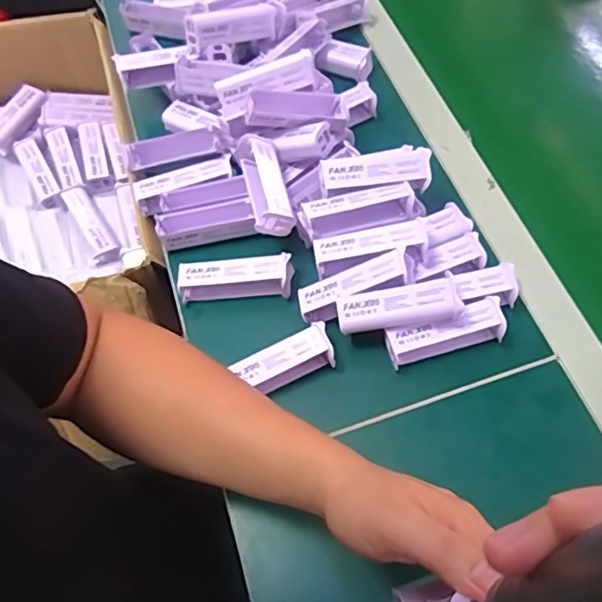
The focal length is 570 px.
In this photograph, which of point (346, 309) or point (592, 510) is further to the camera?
point (346, 309)

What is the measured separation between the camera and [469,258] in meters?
0.508

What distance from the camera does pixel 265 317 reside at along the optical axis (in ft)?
1.733

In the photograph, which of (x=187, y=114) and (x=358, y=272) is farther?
(x=187, y=114)

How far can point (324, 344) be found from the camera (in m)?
0.472

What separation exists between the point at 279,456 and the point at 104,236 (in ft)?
1.525

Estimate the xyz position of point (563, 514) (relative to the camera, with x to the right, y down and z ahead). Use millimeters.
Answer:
(68, 55, 138)

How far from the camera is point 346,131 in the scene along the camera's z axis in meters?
0.602

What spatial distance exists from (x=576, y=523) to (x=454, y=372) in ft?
1.131

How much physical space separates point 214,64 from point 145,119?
124 mm

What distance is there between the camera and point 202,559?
395 millimetres

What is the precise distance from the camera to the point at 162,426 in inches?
15.46

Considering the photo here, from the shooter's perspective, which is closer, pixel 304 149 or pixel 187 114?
pixel 304 149

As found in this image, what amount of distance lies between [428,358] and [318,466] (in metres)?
0.180

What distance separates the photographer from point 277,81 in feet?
1.910

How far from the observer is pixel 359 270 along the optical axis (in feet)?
1.608

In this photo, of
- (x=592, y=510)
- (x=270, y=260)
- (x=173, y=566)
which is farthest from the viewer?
(x=270, y=260)

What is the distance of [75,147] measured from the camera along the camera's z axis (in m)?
0.800

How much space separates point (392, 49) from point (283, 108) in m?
0.247

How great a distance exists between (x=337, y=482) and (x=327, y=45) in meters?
0.535

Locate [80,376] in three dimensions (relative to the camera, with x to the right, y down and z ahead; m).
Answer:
(-0.155, 0.054, 0.413)

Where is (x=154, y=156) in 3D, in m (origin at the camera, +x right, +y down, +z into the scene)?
(-0.150, -0.148, 0.619)

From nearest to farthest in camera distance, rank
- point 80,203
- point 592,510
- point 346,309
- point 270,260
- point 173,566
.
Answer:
point 592,510 → point 173,566 → point 346,309 → point 270,260 → point 80,203
